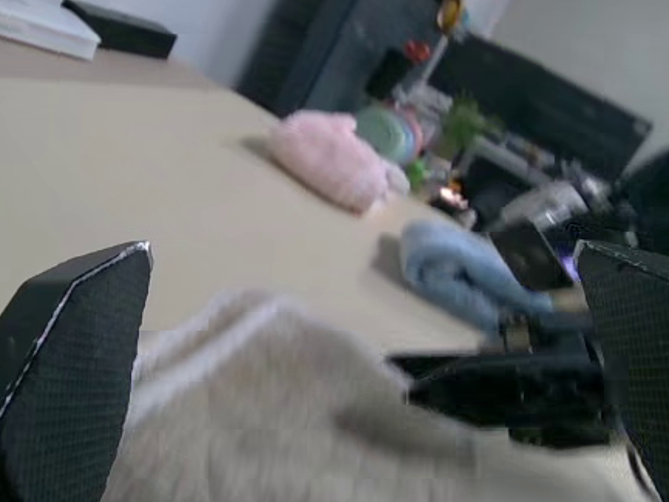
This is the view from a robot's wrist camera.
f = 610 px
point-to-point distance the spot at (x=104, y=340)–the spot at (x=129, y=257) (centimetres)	1.5
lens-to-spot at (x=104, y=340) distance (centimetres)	8.2
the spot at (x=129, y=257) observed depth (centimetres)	9.2
